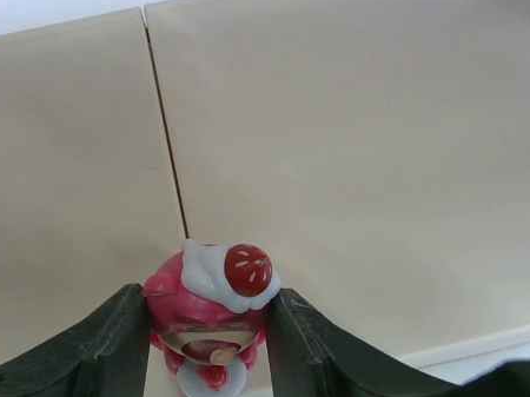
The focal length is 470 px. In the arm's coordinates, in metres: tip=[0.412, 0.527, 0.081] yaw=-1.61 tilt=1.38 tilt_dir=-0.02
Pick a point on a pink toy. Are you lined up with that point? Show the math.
Pink toy: at (210, 295)
Spot straight below the gripper: (202, 278)
Error right in the image: about 0.005 m
Error up in the image: about -0.014 m
Image right, in the arm's axes = (cos(yaw), sin(yaw)) = (cos(-1.61), sin(-1.61)) = (-0.039, -0.999)
Image up, in the arm's axes = (-sin(yaw), cos(yaw)) = (0.999, -0.039)
Move = error right * image right + error up * image up = 0.005 * (-0.039, -0.999) + (-0.014) * (0.999, -0.039) = (-0.014, -0.004) m
Target = tip + move = (0.412, 0.527) + (-0.014, -0.004) = (0.398, 0.523) m
Length of the move = sqrt((-0.014)^2 + (-0.004)^2) = 0.015 m
Lined up (within 0.02 m)? 0.015 < 0.02, so yes
